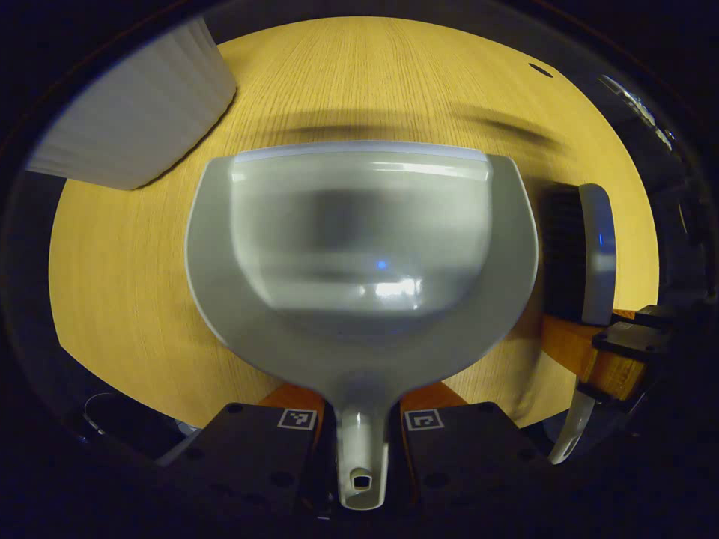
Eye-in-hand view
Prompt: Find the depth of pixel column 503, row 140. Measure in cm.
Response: 14.7 centimeters

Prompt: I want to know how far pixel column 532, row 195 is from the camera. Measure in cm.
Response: 14.7 centimeters

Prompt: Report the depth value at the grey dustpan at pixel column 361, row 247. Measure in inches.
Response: 5.6 inches

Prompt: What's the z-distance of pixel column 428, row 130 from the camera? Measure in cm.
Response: 14.8 centimeters

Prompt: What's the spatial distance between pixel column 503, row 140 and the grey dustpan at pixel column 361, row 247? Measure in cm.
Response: 16.3 centimeters

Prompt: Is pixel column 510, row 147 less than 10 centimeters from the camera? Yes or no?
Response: no

